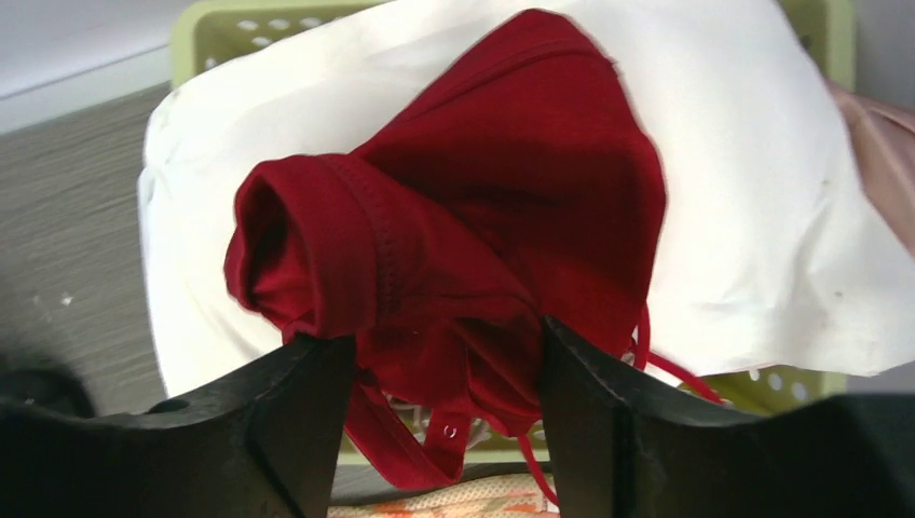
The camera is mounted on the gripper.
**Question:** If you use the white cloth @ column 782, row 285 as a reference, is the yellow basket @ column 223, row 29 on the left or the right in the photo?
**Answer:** left

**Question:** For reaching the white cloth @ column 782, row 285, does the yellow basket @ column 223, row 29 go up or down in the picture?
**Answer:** down

